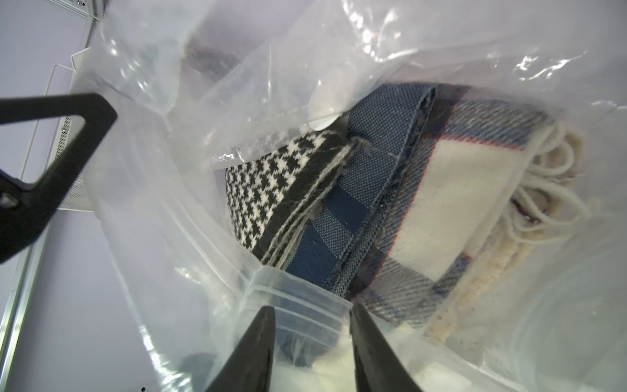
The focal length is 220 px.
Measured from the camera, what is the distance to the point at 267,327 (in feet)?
0.27

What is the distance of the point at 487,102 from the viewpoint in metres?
0.10

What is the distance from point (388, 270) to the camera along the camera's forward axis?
6.85 inches

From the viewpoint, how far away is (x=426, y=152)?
0.11 meters

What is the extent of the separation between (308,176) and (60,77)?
2.439ft

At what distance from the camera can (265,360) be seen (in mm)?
79

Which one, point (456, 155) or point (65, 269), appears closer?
point (456, 155)

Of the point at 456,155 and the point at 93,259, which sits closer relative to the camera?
the point at 456,155

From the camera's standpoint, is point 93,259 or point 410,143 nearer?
point 410,143

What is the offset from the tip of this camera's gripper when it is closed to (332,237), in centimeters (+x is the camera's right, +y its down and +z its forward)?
(1.9, -1.5, 9.1)

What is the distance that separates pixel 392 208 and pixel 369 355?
11.5 cm

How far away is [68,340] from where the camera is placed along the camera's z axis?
50.7 centimetres

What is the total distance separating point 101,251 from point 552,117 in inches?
31.18

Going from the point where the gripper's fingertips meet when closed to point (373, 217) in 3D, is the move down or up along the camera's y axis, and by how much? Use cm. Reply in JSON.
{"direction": "up", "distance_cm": 3.1}

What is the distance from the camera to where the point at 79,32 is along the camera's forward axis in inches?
21.61

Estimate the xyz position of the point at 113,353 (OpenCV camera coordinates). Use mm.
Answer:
(-491, 376, 550)

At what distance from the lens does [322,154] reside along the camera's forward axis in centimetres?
13.8

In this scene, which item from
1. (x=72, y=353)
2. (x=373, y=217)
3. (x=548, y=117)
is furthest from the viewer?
(x=72, y=353)

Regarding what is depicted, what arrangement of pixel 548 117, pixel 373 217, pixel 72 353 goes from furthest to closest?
pixel 72 353 > pixel 373 217 > pixel 548 117

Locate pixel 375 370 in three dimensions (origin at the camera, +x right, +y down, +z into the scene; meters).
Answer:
(0.019, 0.047, 0.063)

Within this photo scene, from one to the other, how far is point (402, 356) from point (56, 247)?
738mm

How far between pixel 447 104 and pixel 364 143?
43mm

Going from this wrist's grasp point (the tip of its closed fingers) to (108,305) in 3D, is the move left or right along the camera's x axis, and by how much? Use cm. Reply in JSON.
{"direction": "left", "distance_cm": 50.4}

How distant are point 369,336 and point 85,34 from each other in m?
0.87

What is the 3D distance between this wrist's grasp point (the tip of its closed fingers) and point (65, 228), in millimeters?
711

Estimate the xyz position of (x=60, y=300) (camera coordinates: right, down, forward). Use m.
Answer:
(-0.575, 0.233, 0.506)

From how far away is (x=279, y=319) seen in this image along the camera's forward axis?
0.469ft
